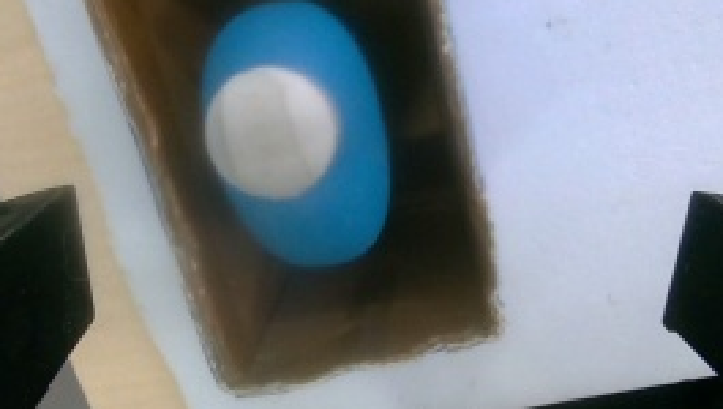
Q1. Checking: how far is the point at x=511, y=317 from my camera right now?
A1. 361 mm

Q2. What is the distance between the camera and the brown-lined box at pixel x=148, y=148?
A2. 178 mm

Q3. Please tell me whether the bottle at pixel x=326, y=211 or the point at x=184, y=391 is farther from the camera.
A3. the point at x=184, y=391

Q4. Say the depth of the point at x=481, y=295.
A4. 192 mm

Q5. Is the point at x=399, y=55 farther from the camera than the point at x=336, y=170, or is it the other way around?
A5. the point at x=399, y=55

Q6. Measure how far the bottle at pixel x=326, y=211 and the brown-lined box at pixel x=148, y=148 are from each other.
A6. 60 mm

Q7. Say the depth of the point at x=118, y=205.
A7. 365 mm

